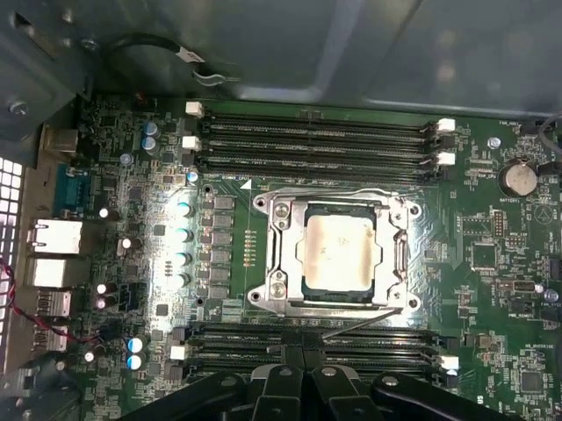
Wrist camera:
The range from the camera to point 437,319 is 210 millimetres.
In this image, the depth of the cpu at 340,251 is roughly 204 millimetres.
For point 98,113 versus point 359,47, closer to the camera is point 359,47.
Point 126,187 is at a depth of 210 millimetres.
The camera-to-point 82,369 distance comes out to 198 millimetres.
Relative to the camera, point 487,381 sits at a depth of 208 millimetres.
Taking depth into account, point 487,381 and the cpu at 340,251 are 121 millimetres apart.
